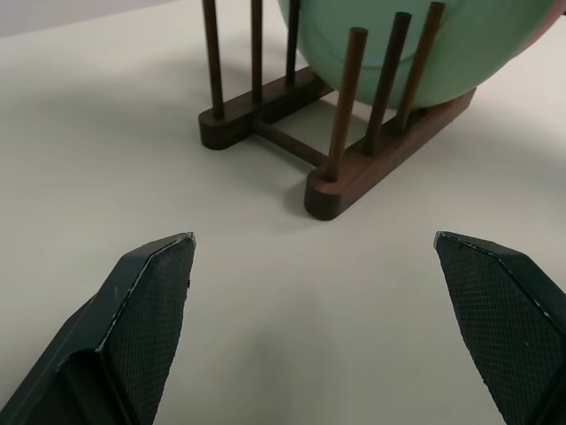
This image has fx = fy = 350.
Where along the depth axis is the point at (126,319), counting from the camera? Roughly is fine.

6 centimetres

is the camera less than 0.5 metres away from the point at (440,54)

yes

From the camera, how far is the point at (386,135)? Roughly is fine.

23 centimetres

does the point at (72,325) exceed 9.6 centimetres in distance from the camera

no

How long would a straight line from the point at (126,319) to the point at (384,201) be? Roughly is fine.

18 centimetres

